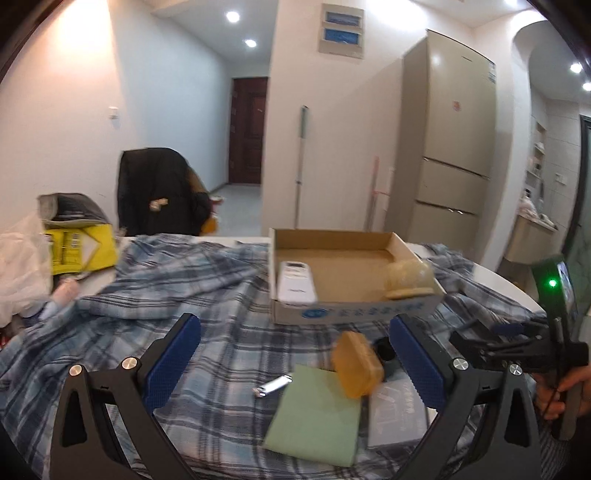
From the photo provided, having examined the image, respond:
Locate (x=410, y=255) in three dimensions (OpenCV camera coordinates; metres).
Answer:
(0.200, 0.010, 0.359)

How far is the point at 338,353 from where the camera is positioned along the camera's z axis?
0.194 metres

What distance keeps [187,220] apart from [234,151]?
3.220 metres

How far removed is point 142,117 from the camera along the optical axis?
149.7 cm

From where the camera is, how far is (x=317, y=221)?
168.7 cm

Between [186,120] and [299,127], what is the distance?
6.107 ft

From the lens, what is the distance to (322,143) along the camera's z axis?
4.735ft

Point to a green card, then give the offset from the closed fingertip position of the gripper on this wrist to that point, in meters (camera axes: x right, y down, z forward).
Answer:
[318,417], offset (0.019, 0.105, 0.019)

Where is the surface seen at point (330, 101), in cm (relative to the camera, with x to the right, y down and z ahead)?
(24.3, -101.5, 130.6)

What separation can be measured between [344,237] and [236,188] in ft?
12.805

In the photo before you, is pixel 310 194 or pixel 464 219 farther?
pixel 310 194

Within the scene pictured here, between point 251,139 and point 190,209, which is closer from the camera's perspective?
point 190,209

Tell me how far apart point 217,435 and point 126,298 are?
7.68 inches

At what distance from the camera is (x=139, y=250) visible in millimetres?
335

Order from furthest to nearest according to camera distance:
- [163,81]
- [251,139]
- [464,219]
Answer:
[251,139] → [163,81] → [464,219]

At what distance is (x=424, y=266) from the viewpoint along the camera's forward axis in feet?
0.864

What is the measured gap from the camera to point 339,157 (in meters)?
1.475

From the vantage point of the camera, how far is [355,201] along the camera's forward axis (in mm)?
1600

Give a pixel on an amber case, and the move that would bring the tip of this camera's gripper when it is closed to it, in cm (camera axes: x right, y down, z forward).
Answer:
(357,364), offset (5.2, 6.2, 3.8)
